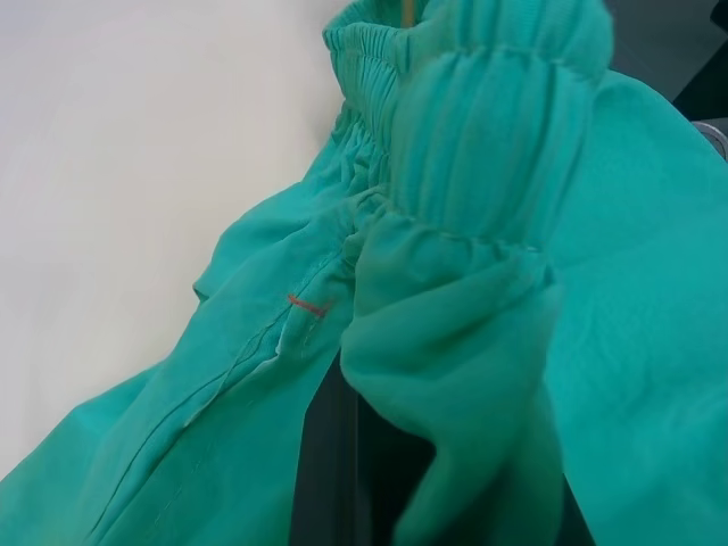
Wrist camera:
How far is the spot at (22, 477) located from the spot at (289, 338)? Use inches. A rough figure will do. Estimated: 4 in.
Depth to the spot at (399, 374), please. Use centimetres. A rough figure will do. It's roughly 6 cm from the lens.
